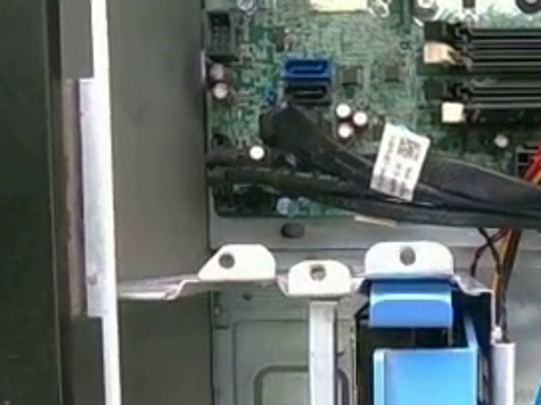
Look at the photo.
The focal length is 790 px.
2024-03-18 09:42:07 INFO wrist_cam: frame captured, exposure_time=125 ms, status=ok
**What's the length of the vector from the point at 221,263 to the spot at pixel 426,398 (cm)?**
4.9 centimetres

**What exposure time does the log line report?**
125 ms

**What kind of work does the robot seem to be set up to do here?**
desktop computer assembly or disassembly

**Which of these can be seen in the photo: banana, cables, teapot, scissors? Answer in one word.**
cables

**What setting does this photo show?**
inside an open computer case

